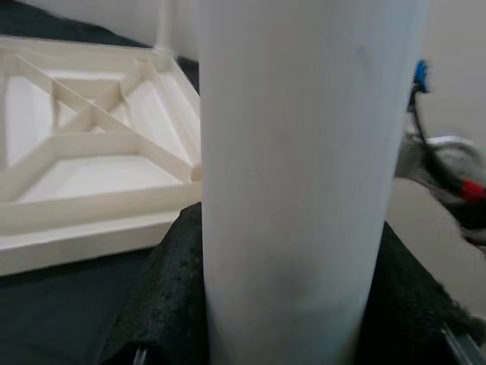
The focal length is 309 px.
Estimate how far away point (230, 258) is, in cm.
5.7
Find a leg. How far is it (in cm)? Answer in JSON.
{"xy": [297, 190], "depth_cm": 5.3}
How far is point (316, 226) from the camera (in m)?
0.054
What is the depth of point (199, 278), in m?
0.063
